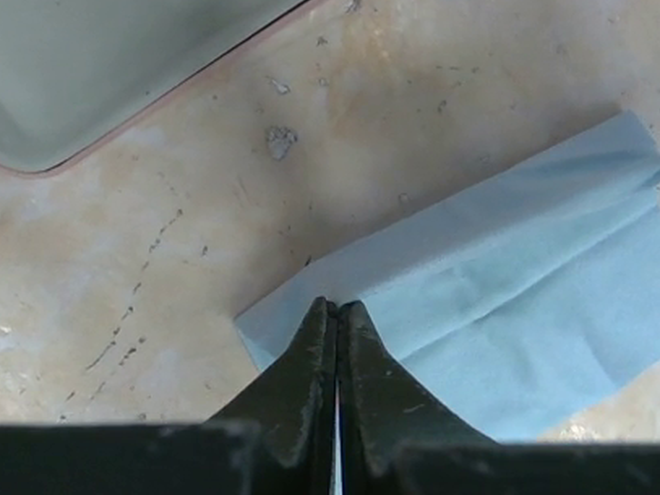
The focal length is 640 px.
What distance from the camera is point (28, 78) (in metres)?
0.156

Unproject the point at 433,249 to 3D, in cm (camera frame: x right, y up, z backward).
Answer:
(2.8, 0.0, -17.2)

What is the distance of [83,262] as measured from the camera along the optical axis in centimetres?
16.6

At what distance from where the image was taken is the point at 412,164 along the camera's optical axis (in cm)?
18.2

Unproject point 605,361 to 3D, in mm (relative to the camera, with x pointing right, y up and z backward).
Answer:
(89, -37, -204)

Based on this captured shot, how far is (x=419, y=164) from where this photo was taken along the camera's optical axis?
182 millimetres

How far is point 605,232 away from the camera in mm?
195

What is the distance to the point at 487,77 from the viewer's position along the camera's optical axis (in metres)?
0.183

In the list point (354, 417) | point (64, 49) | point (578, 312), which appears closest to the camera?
point (354, 417)

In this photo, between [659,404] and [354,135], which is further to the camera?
[659,404]

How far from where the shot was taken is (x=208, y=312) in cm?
17.5

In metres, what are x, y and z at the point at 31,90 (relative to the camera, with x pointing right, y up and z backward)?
(-0.074, 0.039, -0.156)

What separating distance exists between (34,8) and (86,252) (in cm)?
6.2

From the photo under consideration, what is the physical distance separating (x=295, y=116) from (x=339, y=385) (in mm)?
95

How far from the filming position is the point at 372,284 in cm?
16.7

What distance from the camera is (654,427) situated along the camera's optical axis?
0.700 feet

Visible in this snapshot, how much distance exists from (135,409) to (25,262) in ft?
0.161

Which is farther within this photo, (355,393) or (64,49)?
(64,49)

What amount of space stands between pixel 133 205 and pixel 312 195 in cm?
4.8

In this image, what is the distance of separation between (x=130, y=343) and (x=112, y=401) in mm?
17

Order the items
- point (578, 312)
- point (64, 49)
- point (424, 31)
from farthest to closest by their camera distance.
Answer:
point (578, 312) → point (424, 31) → point (64, 49)

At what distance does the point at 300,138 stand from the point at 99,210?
0.185 feet

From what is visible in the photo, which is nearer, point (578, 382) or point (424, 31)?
point (424, 31)
